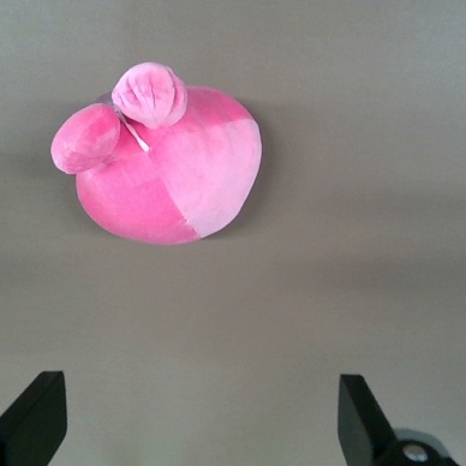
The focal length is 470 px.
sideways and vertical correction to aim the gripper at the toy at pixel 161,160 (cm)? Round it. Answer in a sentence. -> Depth aside, aligning with the toy at pixel 161,160 needs a move of 5 centimetres left and 8 centimetres up.
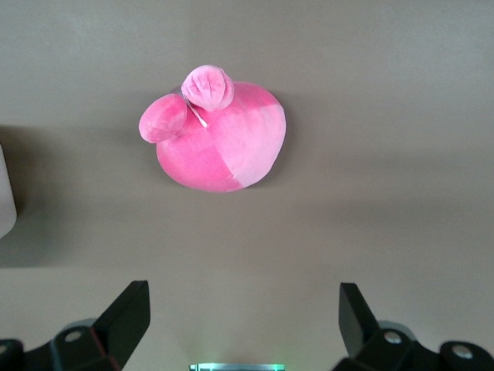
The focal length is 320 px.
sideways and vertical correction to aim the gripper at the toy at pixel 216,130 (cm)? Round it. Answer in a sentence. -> Depth aside, aligning with the toy at pixel 216,130 needs a move of 5 centimetres left and 8 centimetres up.
